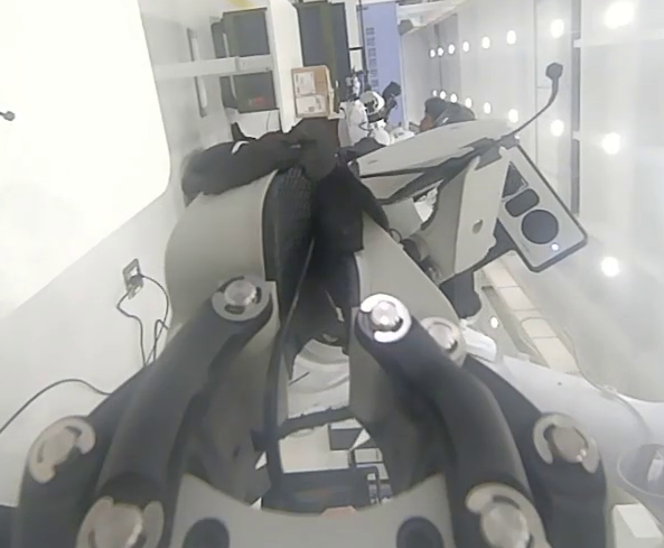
Q1. How far away from the viewer does the surface at x=483, y=80 sit?
A. 20.1 feet B. 12.7 feet C. 5.1 feet D. 8.0 feet
A1. A

Q2. How do the surface at x=504, y=49 and the surface at x=63, y=188 compare, which is closer to the camera?
A. the surface at x=63, y=188 B. the surface at x=504, y=49
A2. A

Q3. Which has the larger distance to the camera, the surface at x=46, y=325 or the surface at x=412, y=148?
A. the surface at x=412, y=148 B. the surface at x=46, y=325
A3. B

Q4. I need the depth offset of the surface at x=193, y=140 relative to the surface at x=460, y=440, please.
A. 1.9 feet B. 3.9 feet C. 8.0 feet
A4. C

Q5. Estimate the true distance between the surface at x=483, y=80 and the surface at x=193, y=140.
A. 33.1 feet B. 15.9 feet C. 22.9 feet D. 47.8 feet
A5. B

Q6. How much distance lies between the surface at x=412, y=148 and the surface at x=504, y=49, point to point?
A. 10.3 feet B. 108.1 feet C. 49.3 feet D. 22.5 feet
A6. D

Q7. How far apart are the surface at x=63, y=188 and the surface at x=46, y=325 in real space, point to point?
A. 3.8 feet B. 7.0 feet C. 12.7 feet
A7. A

